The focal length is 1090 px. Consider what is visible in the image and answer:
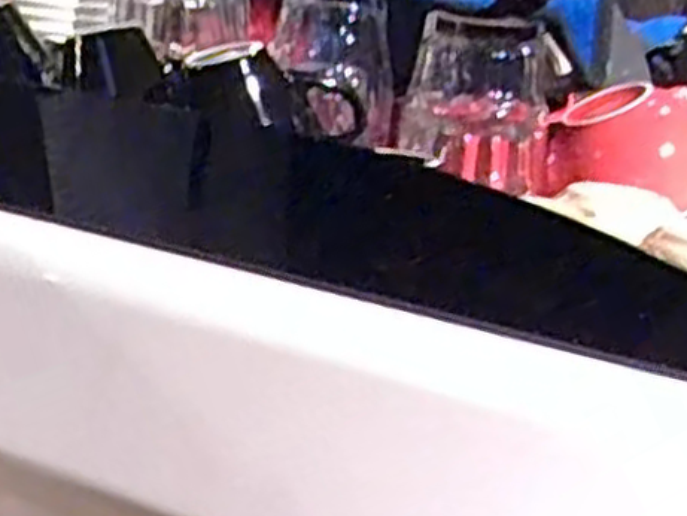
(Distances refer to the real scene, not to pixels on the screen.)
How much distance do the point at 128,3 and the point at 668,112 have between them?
0.871 feet

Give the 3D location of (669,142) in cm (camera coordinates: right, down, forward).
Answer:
(15.6, -5.4, 53.6)

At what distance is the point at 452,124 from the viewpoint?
0.514 m

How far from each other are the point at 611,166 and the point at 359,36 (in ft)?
0.447

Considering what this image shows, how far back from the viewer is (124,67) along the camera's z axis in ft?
1.615

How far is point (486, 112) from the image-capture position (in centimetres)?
50.5

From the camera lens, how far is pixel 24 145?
53.5 centimetres

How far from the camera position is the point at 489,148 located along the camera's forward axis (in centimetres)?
50.6

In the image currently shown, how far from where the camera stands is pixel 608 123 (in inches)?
20.86

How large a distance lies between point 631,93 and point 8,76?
300mm

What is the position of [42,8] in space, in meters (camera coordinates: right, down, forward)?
(-0.154, -0.127, 0.568)

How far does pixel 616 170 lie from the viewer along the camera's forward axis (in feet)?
1.741

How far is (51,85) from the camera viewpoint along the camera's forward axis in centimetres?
52.7

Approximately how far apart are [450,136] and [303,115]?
0.256 feet

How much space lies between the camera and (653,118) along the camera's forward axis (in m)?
0.535

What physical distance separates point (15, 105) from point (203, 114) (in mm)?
97

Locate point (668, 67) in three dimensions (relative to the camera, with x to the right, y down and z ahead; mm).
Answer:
(181, -105, 629)
